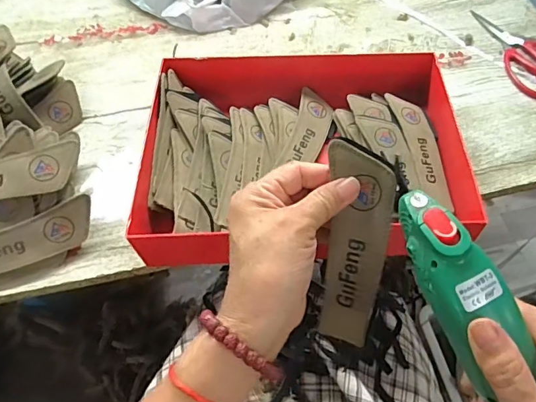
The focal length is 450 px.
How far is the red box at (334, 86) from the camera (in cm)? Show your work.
Edge pixels: (125, 228), (485, 206)
Real size ≈ 39.3 cm
Size in pixels = sqrt((485 - 125)^2 + (228 - 206)^2) = 361 px
Depth = focal length * real size / size in pixels = 450 * 39.3 / 361 = 49.0 cm
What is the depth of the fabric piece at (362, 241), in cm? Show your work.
Edge pixels: (362, 146), (351, 345)
Real size ≈ 13.7 cm
Size in pixels = sqrt((362 - 351)^2 + (345 - 146)^2) = 199 px
Depth = focal length * real size / size in pixels = 450 * 13.7 / 199 = 31.0 cm
